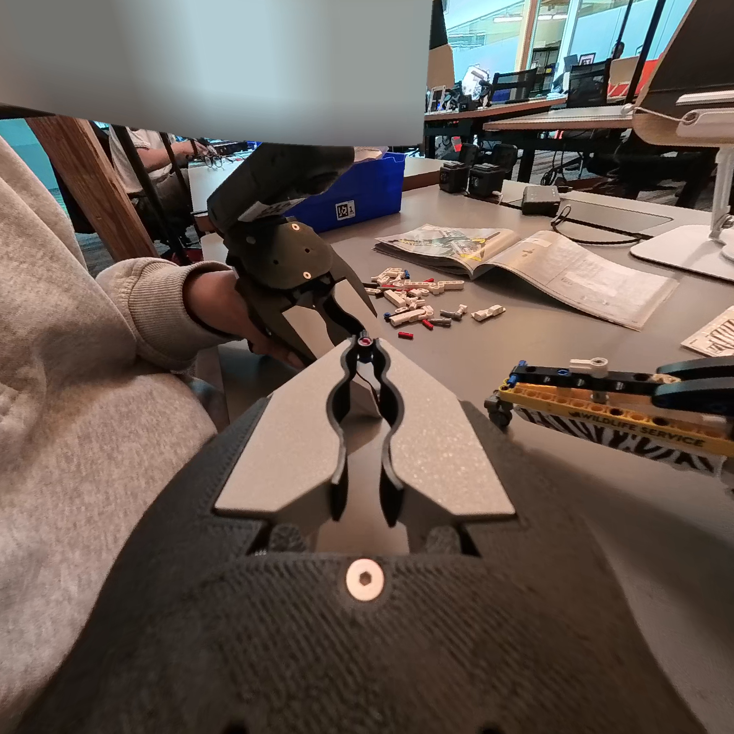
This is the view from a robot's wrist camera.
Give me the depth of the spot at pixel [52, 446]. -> Approximately 0.162 m.
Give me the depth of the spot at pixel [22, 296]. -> Approximately 0.165 m.
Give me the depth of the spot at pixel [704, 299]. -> Approximately 0.311 m.
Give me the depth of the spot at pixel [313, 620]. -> Approximately 0.045 m.
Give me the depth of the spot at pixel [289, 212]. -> Approximately 0.549 m.
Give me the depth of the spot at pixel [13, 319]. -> Approximately 0.158 m.
